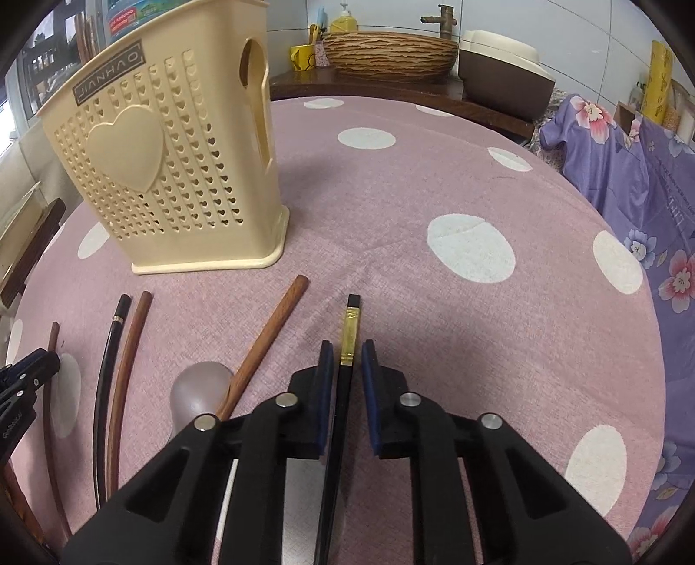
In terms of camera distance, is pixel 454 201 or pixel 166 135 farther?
pixel 454 201

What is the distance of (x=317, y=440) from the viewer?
6.5 cm

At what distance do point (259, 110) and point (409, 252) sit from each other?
0.415 ft

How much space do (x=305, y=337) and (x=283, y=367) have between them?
0.020 metres

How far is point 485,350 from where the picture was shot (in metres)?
0.129

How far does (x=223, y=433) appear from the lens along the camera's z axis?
0.066 meters

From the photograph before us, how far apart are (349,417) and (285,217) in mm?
142

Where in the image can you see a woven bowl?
(390, 51)

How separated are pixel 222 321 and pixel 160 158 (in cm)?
9.7

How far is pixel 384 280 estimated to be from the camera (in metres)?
0.159

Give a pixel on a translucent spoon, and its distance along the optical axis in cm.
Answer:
(197,390), 11.7 cm

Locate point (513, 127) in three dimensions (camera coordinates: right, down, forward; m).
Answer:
(0.378, -0.346, 0.441)

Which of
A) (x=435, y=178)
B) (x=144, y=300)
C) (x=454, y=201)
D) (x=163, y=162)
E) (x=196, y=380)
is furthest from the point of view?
(x=435, y=178)

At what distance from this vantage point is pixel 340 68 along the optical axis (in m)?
0.553

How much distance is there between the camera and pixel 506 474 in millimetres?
44

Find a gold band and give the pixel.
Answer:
(349, 330)

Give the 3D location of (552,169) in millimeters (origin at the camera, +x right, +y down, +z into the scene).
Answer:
(295, -160, 271)

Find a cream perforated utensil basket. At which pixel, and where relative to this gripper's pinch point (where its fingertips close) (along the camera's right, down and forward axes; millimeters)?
[174, 174], offset (-89, -91, -21)

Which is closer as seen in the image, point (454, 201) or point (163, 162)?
point (163, 162)

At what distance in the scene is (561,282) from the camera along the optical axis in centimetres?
15.5

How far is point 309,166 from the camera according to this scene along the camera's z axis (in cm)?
24.6

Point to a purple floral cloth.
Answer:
(629, 174)
